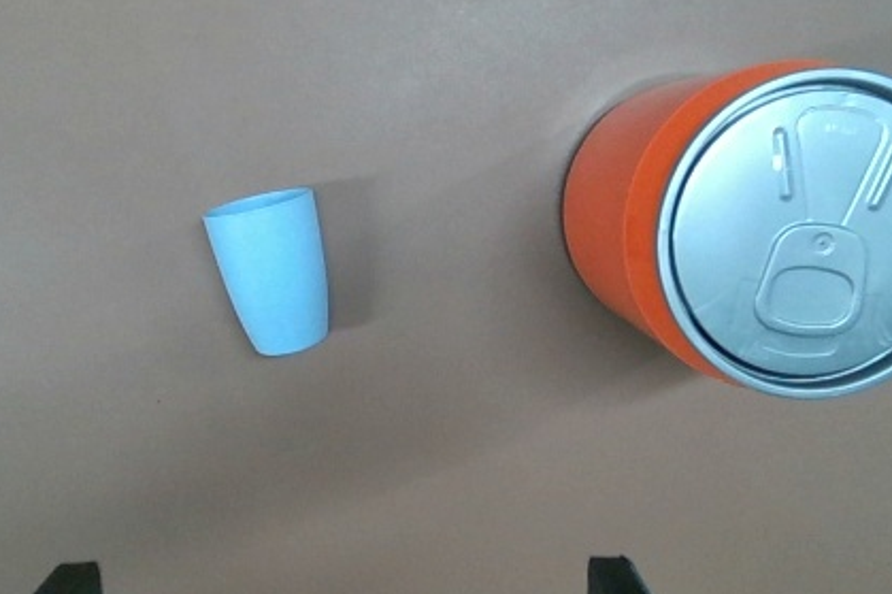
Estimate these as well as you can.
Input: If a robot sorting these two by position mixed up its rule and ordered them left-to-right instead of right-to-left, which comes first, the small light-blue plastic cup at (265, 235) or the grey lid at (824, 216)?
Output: the small light-blue plastic cup
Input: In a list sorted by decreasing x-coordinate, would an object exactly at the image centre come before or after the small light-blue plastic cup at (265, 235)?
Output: before
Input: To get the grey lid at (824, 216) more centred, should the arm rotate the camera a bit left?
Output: no
